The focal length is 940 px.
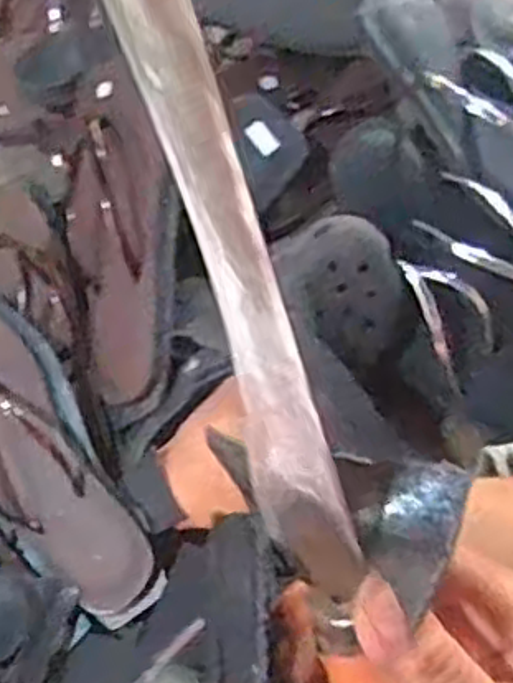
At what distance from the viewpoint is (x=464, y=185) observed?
699 millimetres

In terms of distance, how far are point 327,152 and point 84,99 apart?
19.1 cm

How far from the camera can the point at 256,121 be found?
0.723 m

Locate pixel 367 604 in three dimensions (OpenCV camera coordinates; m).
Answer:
(0.030, 0.070, 0.246)

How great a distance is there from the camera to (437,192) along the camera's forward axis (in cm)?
70.6

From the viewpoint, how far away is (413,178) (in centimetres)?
70.9

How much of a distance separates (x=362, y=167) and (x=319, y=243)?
0.291ft

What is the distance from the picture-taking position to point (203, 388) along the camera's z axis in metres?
0.641

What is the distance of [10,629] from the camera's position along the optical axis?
23.80 inches

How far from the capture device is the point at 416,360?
696 mm

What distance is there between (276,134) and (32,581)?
363 millimetres

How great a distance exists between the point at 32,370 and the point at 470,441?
33.0 cm

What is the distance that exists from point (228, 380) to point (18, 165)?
0.957ft

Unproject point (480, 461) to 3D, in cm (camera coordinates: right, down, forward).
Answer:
(15.9, 8.6, 67.5)

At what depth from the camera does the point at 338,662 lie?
0.263 m

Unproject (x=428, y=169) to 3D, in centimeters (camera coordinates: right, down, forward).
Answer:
(12.1, -11.9, 70.9)

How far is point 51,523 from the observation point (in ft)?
2.070

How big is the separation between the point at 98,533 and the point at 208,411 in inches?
4.48
